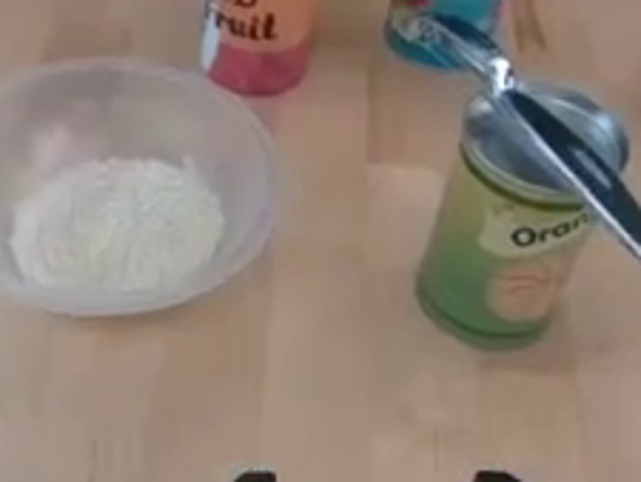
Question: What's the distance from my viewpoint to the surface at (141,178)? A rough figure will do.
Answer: Maybe 46cm.

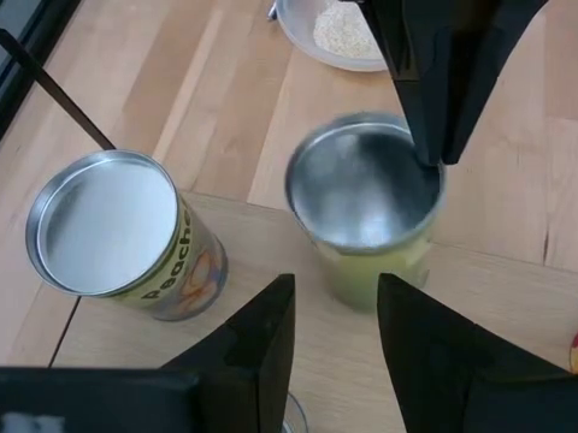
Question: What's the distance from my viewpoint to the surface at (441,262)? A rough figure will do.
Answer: Maybe 25cm.

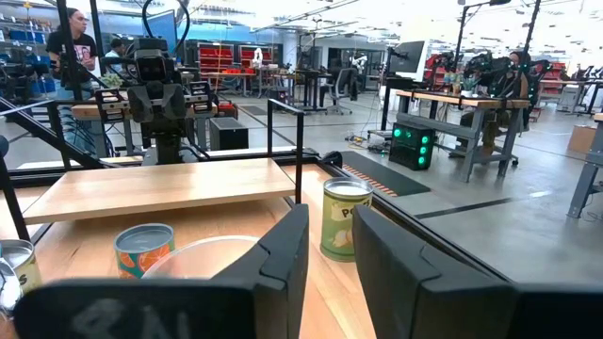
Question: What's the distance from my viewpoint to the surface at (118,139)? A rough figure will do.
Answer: Maybe 276cm.

